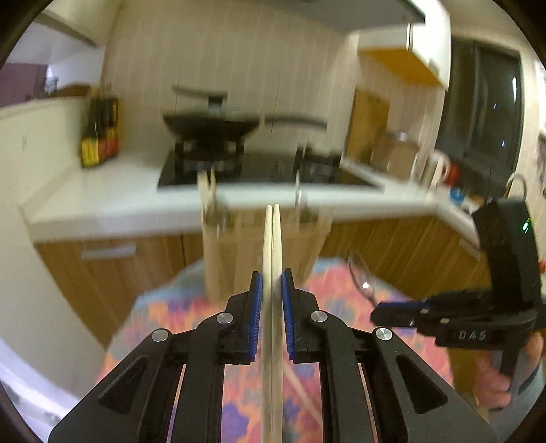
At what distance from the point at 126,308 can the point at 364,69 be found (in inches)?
61.40

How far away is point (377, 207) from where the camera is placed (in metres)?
0.582

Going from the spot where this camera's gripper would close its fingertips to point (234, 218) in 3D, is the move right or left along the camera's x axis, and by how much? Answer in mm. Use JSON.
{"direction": "left", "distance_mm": 59}

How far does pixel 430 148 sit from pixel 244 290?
5.359 ft

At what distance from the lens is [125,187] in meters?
0.400

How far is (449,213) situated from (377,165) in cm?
46.2

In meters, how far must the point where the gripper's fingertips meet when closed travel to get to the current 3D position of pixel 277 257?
0.015

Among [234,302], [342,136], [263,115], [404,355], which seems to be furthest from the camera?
[342,136]

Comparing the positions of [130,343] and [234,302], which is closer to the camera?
[234,302]

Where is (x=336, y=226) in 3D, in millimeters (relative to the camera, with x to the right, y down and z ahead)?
(181, 2, 577)

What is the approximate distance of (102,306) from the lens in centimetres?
40.5

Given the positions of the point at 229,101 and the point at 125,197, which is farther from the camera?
the point at 229,101

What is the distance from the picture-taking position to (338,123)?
1.044 m

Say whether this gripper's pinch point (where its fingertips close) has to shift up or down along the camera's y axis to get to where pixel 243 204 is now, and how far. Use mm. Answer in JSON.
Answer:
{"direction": "up", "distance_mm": 76}

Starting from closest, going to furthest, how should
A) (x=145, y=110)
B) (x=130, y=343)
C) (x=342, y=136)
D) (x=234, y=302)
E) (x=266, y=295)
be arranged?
(x=234, y=302) → (x=266, y=295) → (x=130, y=343) → (x=145, y=110) → (x=342, y=136)

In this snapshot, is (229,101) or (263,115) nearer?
(229,101)

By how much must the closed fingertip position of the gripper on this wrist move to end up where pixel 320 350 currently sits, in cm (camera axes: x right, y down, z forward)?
(1.7, 1.0, -6.6)

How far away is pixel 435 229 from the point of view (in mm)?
803

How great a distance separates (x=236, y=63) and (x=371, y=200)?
789 mm

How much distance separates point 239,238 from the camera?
0.256 m

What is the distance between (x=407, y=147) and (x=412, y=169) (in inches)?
5.42

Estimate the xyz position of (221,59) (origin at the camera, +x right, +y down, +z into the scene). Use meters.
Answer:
(-0.220, -0.716, 0.667)

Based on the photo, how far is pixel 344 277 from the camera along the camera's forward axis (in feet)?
1.410

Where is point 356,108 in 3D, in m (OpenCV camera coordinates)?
(0.479, -0.672, 0.997)

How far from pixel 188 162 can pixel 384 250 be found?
2.640 ft

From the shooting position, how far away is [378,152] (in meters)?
0.965

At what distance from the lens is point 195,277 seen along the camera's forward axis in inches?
14.27
